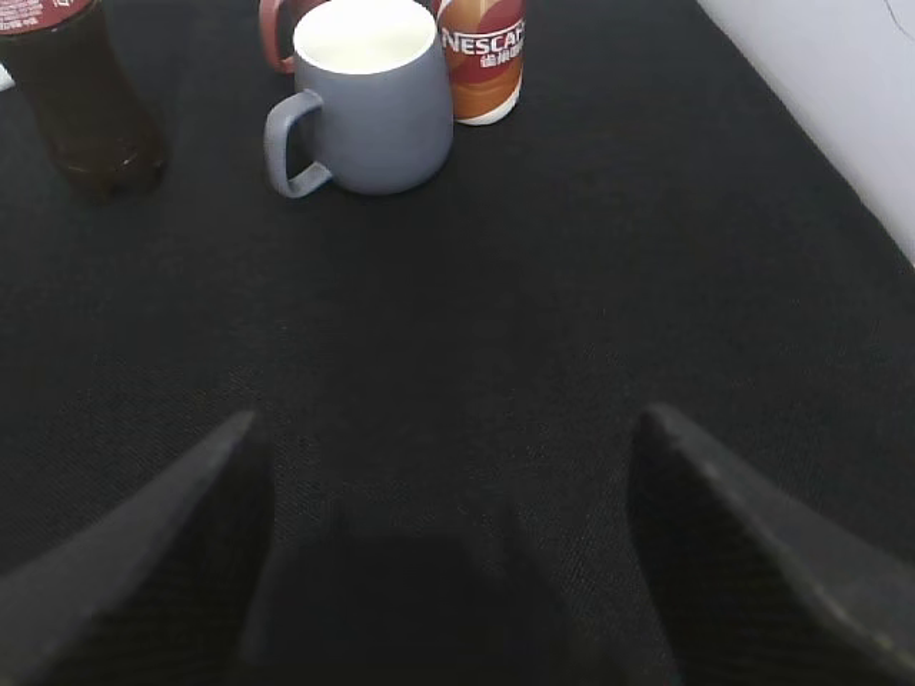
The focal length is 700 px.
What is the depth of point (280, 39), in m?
0.416
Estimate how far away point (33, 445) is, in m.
0.287
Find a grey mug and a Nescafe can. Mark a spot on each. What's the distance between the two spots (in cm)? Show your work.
Grey mug: pixel (369, 100), depth ≈ 32.0 cm
Nescafe can: pixel (482, 59), depth ≈ 36.4 cm
Difference across the image ≈ 6.3 cm
Depth difference = 36.4 − 32.0 = 4.4 cm
Straight-line distance = √(difference across the image² + depth difference²) = √(6.3² + 4.4²) = 7.7 cm
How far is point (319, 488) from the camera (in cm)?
27.1
